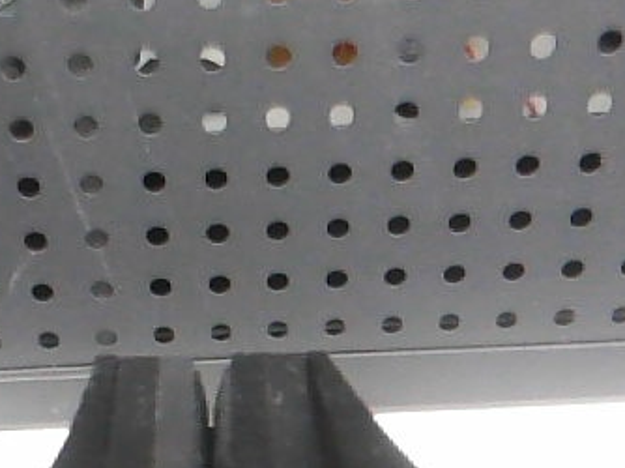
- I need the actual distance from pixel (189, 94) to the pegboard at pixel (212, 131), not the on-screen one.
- about 1.1 centimeters
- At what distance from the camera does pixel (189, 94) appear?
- about 22.2 centimeters
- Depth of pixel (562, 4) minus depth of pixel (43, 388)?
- about -3.4 centimeters
